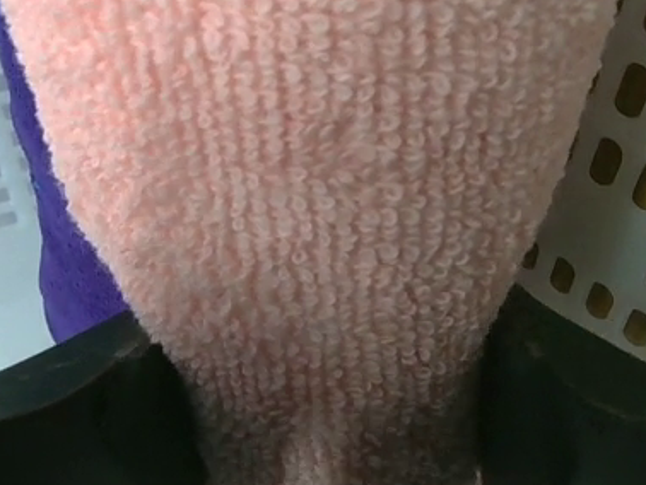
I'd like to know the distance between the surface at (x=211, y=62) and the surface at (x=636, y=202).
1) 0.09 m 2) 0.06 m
1)
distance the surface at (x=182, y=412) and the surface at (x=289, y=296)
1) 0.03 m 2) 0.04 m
2)
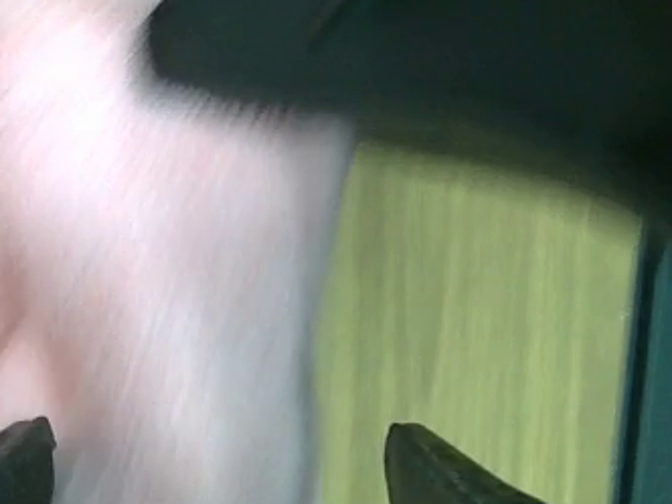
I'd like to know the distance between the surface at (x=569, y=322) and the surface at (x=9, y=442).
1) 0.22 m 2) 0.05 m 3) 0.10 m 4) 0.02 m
1)
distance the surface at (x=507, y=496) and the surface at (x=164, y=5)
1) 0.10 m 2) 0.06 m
1)
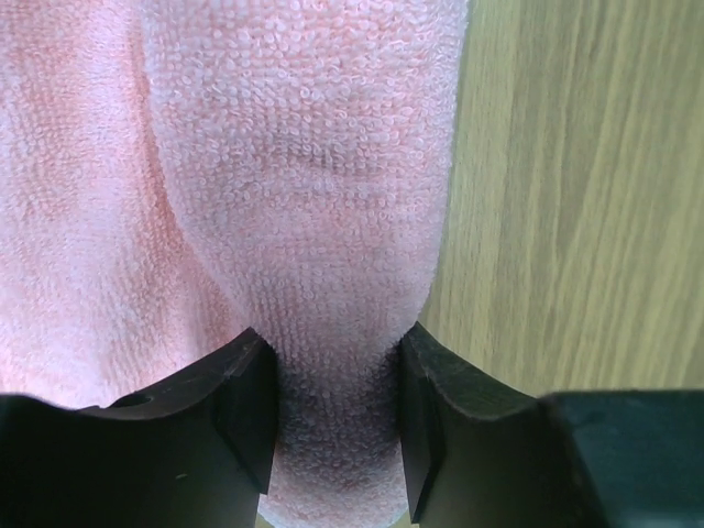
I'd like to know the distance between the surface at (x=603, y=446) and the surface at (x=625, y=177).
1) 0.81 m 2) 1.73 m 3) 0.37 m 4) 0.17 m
4)
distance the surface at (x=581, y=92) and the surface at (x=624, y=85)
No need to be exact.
0.02 m
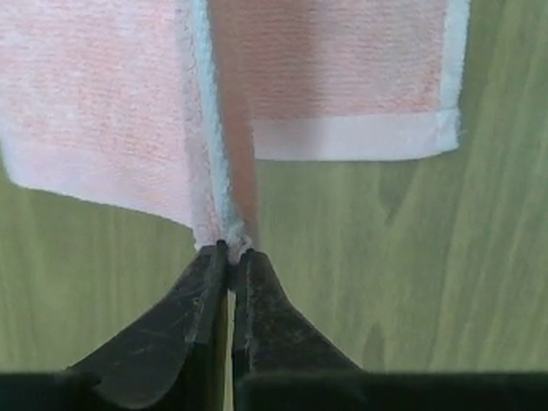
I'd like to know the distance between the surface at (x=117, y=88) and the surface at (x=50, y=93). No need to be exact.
0.03 m
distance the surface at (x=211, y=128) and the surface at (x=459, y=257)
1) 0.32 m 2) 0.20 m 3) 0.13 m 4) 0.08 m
3)
